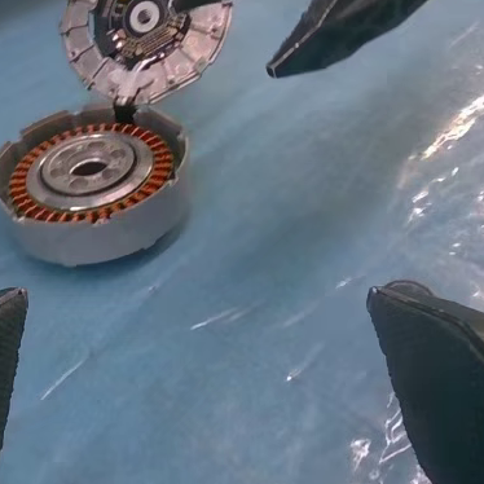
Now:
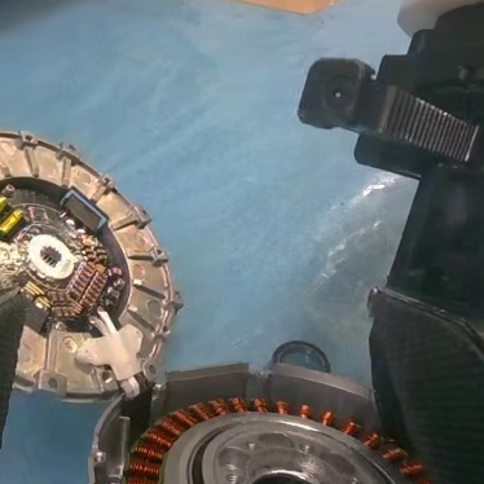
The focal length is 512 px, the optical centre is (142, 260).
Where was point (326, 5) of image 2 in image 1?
out of view
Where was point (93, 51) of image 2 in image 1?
hidden
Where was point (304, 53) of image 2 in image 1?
hidden
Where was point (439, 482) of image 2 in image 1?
on the gripper
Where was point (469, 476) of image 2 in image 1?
on the gripper
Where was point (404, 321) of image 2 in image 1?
on the gripper
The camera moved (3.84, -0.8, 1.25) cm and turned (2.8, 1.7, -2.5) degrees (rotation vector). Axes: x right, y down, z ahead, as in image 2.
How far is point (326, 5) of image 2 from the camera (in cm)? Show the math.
Match in image 1: out of view, so can't triangulate
Depth ≈ 45.7 cm
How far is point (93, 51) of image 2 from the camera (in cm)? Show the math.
Match in image 1: hidden, so can't triangulate
Depth ≈ 42.0 cm
